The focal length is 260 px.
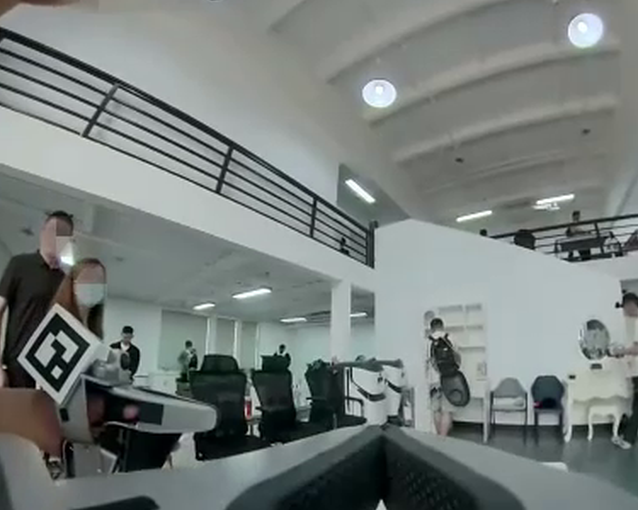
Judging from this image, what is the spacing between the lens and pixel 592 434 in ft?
4.58

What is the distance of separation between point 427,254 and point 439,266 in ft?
1.02

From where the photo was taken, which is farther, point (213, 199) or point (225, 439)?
point (213, 199)

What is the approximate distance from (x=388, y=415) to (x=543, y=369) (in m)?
2.21

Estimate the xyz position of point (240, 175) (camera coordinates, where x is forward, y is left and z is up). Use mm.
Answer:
(3193, 955, 960)

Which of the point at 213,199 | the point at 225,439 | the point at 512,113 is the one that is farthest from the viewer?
the point at 512,113

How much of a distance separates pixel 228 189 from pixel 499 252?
3.78 m

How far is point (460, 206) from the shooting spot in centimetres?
717.3

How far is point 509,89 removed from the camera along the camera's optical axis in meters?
3.80

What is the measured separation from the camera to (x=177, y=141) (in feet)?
9.04

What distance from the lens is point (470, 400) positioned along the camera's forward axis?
2.80 metres

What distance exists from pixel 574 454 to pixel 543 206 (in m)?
7.02

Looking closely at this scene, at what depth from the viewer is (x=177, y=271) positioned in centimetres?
464.1

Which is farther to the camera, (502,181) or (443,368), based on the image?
(502,181)

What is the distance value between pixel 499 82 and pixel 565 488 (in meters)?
5.98

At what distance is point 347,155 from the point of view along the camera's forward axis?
5.11 meters

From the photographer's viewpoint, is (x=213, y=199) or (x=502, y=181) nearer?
(x=213, y=199)

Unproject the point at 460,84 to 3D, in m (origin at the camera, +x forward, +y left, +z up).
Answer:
(4.025, -2.390, 3.322)

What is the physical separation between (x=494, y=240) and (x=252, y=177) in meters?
3.57

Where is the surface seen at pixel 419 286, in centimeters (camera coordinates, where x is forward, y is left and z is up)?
(384.5, -158.2, -47.3)

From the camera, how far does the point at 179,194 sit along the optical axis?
250.5 cm

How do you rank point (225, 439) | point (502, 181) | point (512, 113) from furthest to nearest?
point (502, 181) → point (512, 113) → point (225, 439)

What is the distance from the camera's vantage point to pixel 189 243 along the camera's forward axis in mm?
3602
